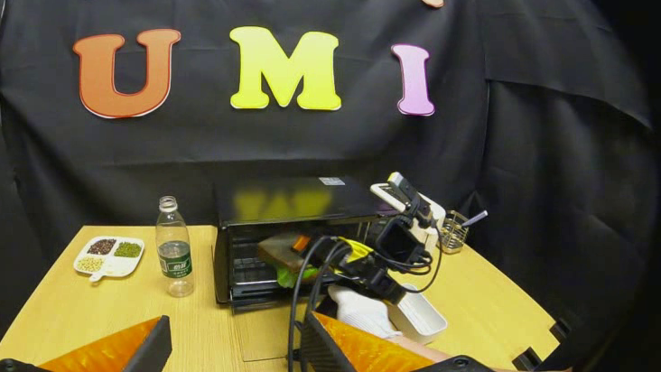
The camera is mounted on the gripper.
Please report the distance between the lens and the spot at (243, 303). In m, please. 0.436 meters.
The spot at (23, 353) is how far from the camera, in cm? Roughly 16.9 centimeters.
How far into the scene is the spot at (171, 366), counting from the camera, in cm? Estimated at 29.0 centimeters.
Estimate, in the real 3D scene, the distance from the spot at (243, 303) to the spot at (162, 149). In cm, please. My estimate is 52.7 centimeters.
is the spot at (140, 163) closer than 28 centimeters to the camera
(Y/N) N.
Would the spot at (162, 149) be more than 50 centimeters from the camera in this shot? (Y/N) Y.
